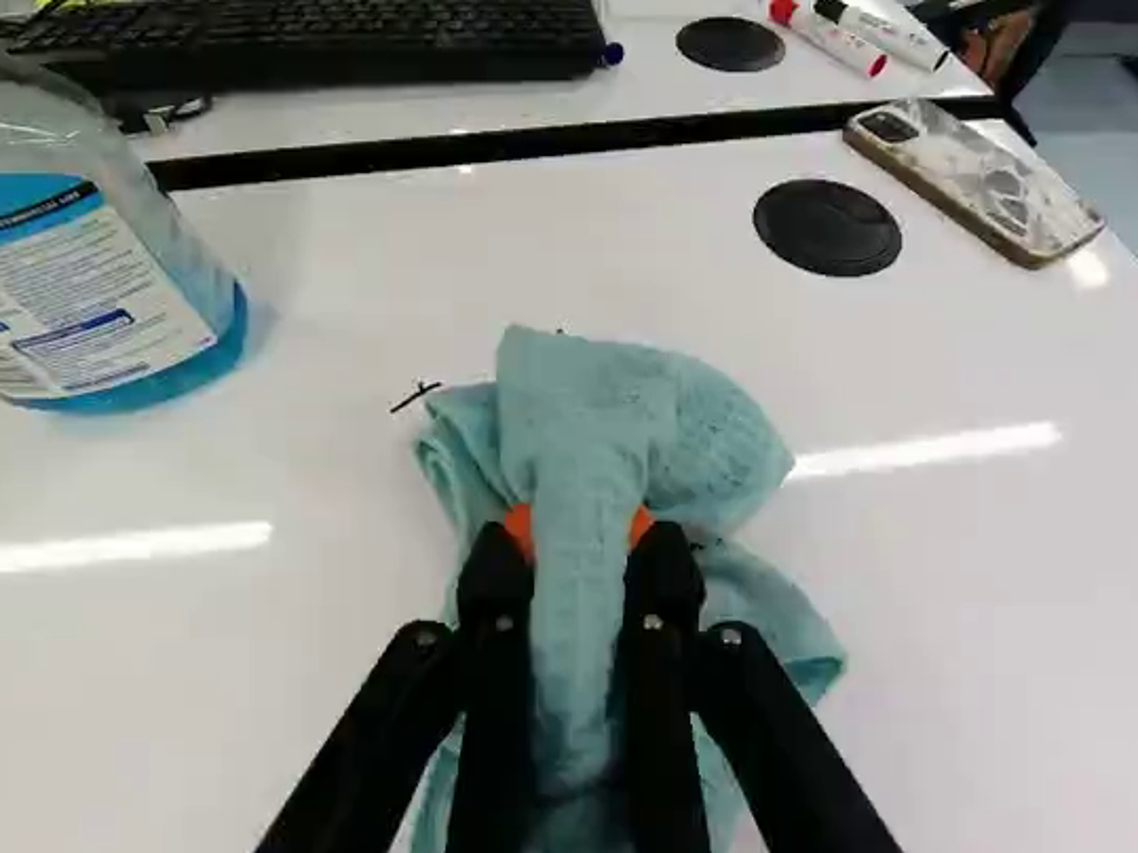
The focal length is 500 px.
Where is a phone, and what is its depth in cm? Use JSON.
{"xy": [976, 176], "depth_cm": 32.4}
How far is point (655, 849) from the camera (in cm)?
8.2
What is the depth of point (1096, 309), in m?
0.283
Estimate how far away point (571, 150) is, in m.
0.360
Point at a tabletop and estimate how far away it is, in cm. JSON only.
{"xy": [321, 697], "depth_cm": 18.1}
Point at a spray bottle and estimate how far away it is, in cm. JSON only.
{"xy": [62, 245], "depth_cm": 17.2}
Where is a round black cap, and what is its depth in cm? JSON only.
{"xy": [826, 226], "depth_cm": 31.1}
